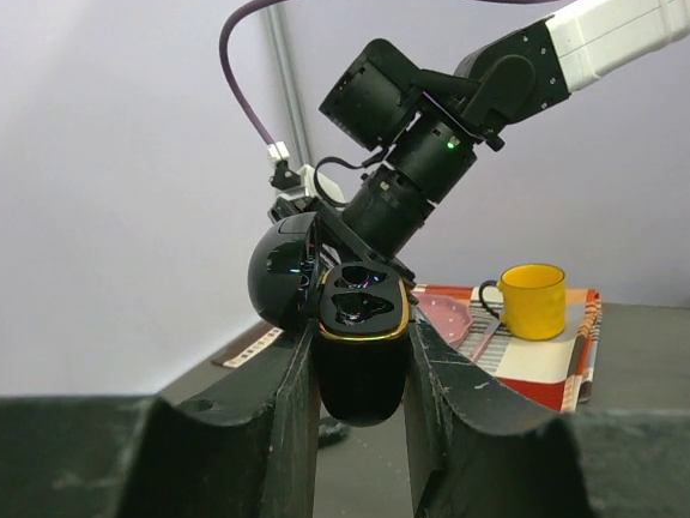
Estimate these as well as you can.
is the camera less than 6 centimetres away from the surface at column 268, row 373 No.
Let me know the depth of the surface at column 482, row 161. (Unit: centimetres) 82.6 centimetres.
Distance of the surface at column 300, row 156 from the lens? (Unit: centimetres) 103.0 centimetres.
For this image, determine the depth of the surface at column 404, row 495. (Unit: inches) 18.3 inches.
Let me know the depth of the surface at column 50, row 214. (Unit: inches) 25.4 inches.
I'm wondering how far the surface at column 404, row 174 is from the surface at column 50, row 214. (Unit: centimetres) 53.7 centimetres.
